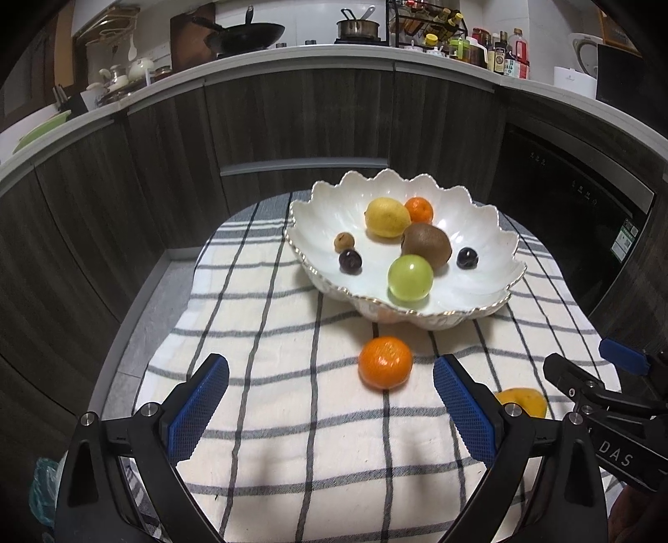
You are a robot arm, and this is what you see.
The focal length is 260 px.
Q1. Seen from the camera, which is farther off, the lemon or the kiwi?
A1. the lemon

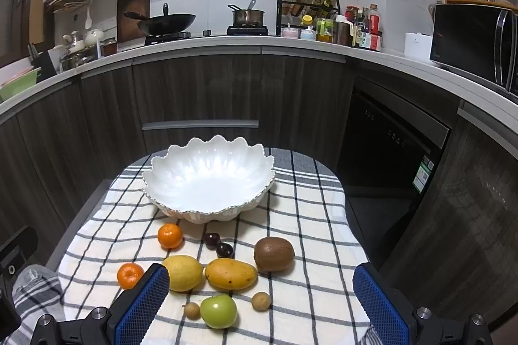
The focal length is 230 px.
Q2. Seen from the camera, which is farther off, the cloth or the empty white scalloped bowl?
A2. the empty white scalloped bowl

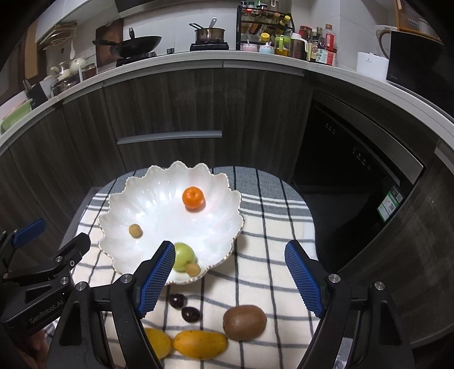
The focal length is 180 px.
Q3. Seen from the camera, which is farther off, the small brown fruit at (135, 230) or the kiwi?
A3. the small brown fruit

